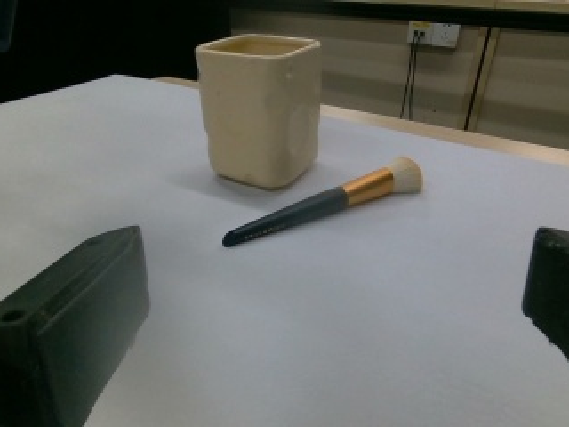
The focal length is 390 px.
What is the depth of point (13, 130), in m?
0.450
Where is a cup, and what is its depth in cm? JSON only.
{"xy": [262, 111], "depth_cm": 28.3}
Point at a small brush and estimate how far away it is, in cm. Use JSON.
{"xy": [324, 207], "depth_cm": 28.9}
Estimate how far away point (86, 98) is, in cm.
54.5
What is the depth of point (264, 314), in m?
0.216
